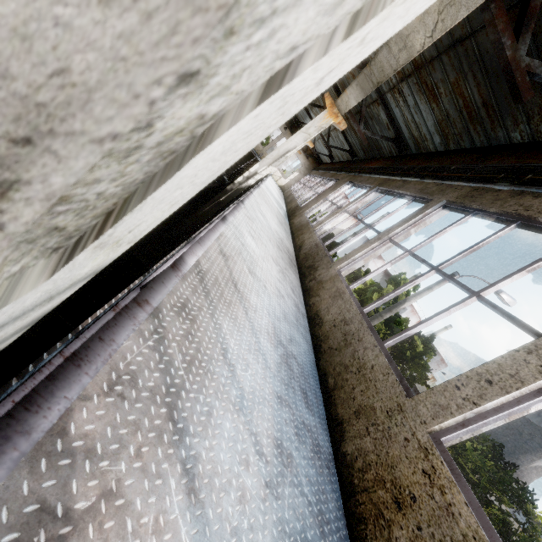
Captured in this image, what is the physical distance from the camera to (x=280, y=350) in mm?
3113

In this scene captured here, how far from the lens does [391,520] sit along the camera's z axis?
2.04 meters

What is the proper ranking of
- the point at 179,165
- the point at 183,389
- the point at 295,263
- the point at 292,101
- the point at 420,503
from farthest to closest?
1. the point at 295,263
2. the point at 420,503
3. the point at 183,389
4. the point at 292,101
5. the point at 179,165

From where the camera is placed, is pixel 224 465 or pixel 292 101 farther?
pixel 224 465

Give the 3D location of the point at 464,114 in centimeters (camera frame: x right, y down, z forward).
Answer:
(469, -379, 657)

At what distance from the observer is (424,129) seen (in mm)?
8477

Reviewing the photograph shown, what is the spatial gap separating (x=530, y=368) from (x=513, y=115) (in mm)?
5644

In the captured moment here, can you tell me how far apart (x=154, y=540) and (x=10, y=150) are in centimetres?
133

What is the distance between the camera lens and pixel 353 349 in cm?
374

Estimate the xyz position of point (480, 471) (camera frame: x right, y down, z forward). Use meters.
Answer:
(10.41, 9.95, 13.46)

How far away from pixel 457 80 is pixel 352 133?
9438 millimetres

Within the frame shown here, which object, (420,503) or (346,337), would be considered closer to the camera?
(420,503)

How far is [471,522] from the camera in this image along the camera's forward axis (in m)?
1.78

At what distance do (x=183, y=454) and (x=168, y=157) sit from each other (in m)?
1.40

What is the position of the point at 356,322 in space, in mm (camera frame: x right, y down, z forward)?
(1322, 788, 4168)

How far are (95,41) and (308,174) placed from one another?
1255 inches

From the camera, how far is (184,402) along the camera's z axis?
4.84ft

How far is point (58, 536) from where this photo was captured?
79cm

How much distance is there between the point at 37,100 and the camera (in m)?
0.29

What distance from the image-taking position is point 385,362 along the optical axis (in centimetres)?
324

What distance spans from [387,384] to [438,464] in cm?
88

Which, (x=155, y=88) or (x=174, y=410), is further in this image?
(x=174, y=410)

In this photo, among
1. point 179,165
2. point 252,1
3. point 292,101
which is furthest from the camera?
point 292,101
